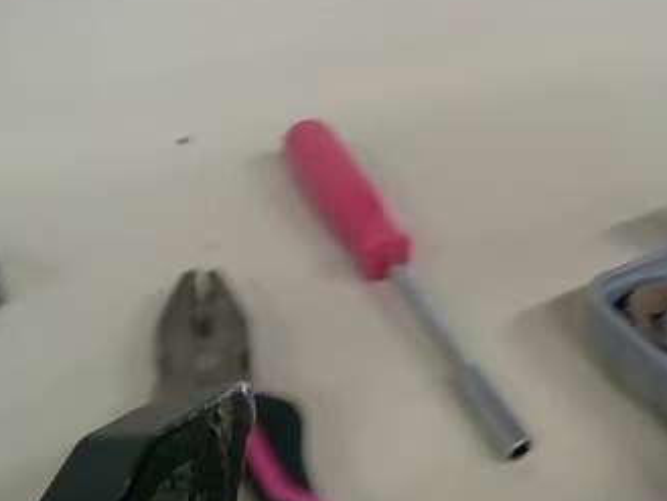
The distance from the camera to pixel [3, 293] is 27.6 cm.
In camera coordinates, pixel [384, 449] has a depth of 22.3 cm.
Checking pixel [248, 360] against pixel [461, 301], the farther from the camera turns out to be pixel [461, 301].
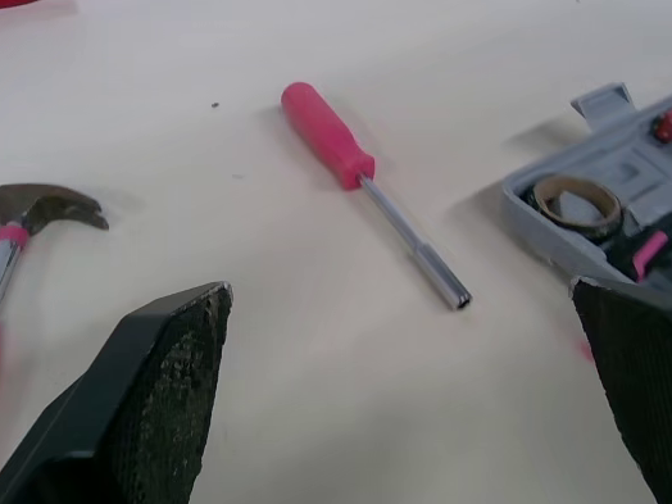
The distance from the camera to pixel [632, 304] is 8.0 cm.
In camera coordinates, pixel [286, 159] has a depth of 28.0 cm.
Checking pixel [39, 235] against pixel [621, 421], the farther from the camera turns out to be pixel [39, 235].
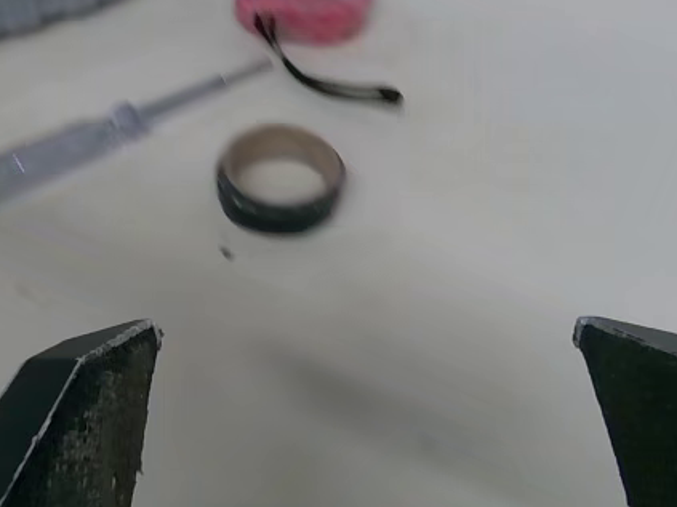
The distance from the camera to pixel [23, 295] is 18.3 cm.
In camera coordinates, pixel [666, 467] has a depth of 7.8 cm.
Checking pixel [103, 2] against pixel [84, 347], the farther from the camera turns out to be pixel [103, 2].
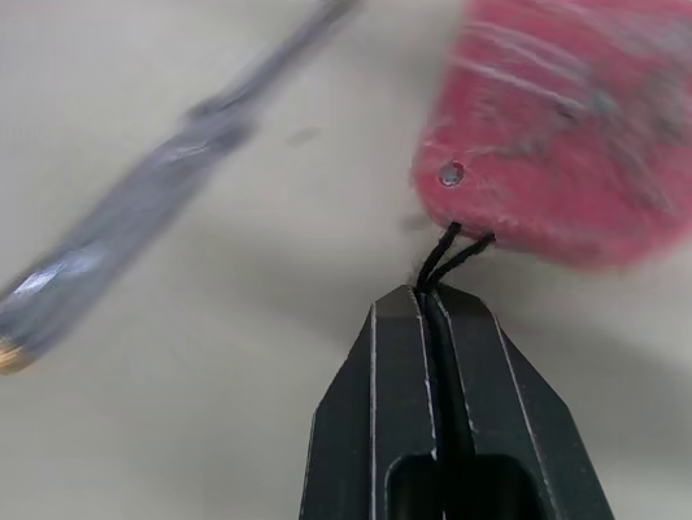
The distance from the camera to pixel [604, 138] is 9.4 cm.
In camera coordinates, pixel [597, 20] has a depth of 10.1 cm.
Checking pixel [422, 338] against pixel [136, 282], the farther from the camera turns out to be pixel [136, 282].
